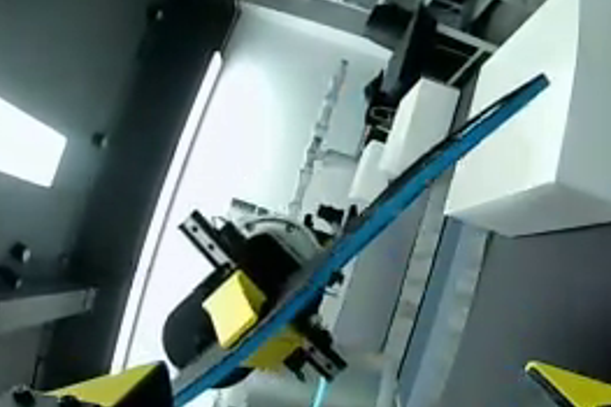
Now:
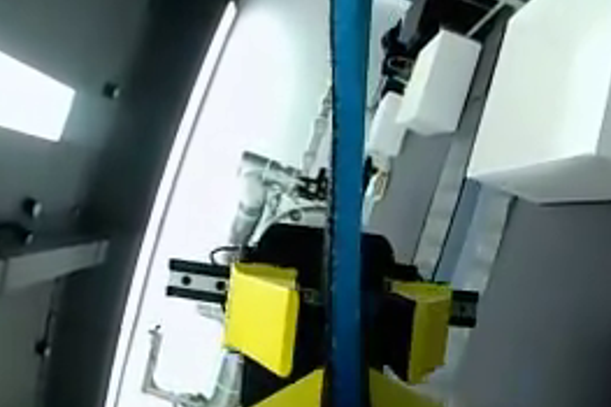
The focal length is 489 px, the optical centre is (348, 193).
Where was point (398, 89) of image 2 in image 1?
[381, 137]
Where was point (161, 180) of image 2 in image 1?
[148, 228]
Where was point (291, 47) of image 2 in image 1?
[276, 98]
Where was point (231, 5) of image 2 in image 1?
[216, 56]
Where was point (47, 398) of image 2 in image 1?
out of view
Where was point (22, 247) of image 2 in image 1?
[11, 291]
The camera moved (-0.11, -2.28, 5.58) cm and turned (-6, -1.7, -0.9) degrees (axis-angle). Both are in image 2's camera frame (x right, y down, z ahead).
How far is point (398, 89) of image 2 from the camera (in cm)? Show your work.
Same point in image 1: (381, 137)
Lens distortion: small
With the camera's turn undone = (381, 137) rotated by (6, 1.7, 0.9) degrees = (398, 85)
Shift in y = 85 - 89 = -4 px, too small to triangulate
Depth ≈ 393.3 cm
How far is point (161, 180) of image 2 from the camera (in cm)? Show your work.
Same point in image 1: (148, 228)
Lens distortion: too large to triangulate
Depth ≈ 461.3 cm
